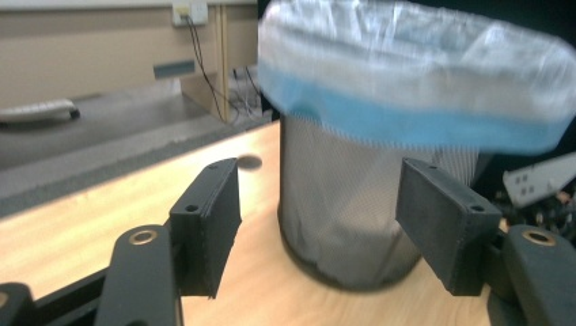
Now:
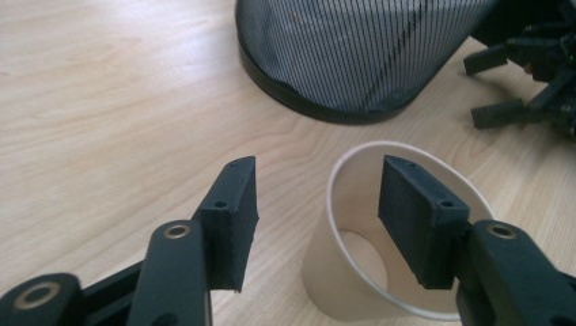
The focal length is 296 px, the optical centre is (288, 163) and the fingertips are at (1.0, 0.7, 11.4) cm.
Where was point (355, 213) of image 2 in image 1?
out of view
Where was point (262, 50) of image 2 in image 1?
[298, 243]
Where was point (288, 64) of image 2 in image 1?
[318, 253]
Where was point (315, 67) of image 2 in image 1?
[339, 256]
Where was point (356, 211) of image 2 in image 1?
out of view
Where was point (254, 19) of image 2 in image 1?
[291, 224]
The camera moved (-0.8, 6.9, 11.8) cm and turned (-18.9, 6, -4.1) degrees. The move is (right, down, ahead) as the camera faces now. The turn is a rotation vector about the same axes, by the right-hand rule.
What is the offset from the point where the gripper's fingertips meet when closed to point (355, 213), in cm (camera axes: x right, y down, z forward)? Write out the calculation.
In image 1: out of view, so can't triangulate
Depth ≈ 18.2 cm
Right of the camera = (x - centre x) × depth / focal length = (355 - 288) × 18.2 / 296 = 4.1 cm
Down from the camera = (y - centre y) × depth / focal length = (213 - 163) × 18.2 / 296 = 3.1 cm
Offset = (right, down, depth) - fingertips = (4.1, 3.1, 18.2) - (1.0, 0.7, 11.4) = (3.1, 2.4, 6.8) cm
Would the fingertips close on that exact spot? no
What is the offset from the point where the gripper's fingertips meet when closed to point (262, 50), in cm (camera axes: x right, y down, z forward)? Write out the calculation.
In image 1: (298, 243)
Lens distortion: small
Corrected for the turn = (298, 243) rotated by (18.9, -6, 4.1) degrees = (265, 143)
Disparity in y = 143 - 50 = 93 px
Pixels from centre = 143 - 163 = -20 px
Depth = (focal length × move down - pixels from centre × move ahead) / disparity = (296 × 6.9 - (-20) × 11.8) / 93 = (2042.4 - (-236)) / 93 = 2278.4 / 93 = 24.5 cm
Right of the camera = (x - centre x) × depth / focal length = (262 - 288) × 24.5 / 296 = -2.2 cm
Down from the camera = (y - centre y) × depth / focal length = (50 - 163) × 24.5 / 296 = -9.4 cm
Offset = (right, down, depth) - fingertips = (-2.2, -9.4, 24.5) - (1.0, 0.7, 11.4) = (-3.2, -10.1, 13.1) cm
Would the fingertips close on that exact spot? no
